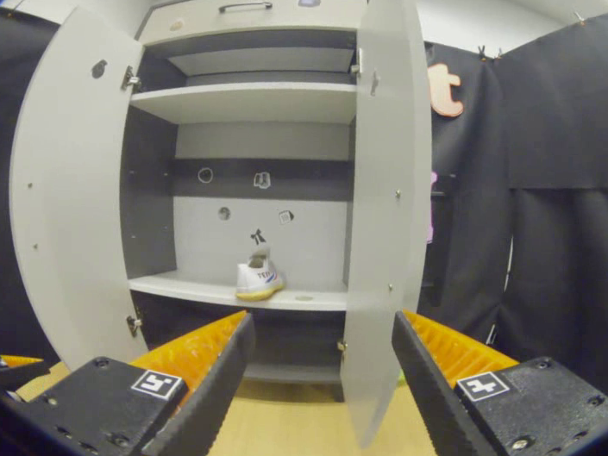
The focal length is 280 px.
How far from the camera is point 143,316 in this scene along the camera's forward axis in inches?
21.27

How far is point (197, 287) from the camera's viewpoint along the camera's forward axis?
0.564m

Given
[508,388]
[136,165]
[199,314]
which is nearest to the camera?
[508,388]

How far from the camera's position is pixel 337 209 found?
2.421 feet

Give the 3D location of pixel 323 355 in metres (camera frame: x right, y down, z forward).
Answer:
(0.042, 0.346, 0.593)

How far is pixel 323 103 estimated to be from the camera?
20.24 inches

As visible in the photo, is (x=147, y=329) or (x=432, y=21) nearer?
(x=147, y=329)

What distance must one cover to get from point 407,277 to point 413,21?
0.870 feet

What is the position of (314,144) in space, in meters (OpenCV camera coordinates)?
(0.026, -0.254, 0.709)

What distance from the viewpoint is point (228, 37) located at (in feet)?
1.440

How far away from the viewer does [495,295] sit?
39.45 inches

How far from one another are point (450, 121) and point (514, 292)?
2.903 feet

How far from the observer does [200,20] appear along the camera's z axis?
398mm

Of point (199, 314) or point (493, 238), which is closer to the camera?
point (199, 314)

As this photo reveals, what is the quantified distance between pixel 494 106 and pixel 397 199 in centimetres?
113.9

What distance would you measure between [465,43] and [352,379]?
5.029ft

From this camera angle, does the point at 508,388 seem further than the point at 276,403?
No

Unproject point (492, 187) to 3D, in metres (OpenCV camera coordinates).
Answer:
(0.782, -0.180, 0.942)

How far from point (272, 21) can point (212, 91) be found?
0.693 ft

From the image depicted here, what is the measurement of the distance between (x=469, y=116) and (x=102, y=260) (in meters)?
1.329

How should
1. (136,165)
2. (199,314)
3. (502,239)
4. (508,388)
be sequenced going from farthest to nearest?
(502,239) > (199,314) > (136,165) > (508,388)

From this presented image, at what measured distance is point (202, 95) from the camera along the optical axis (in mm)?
456

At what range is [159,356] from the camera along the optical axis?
3.85 inches
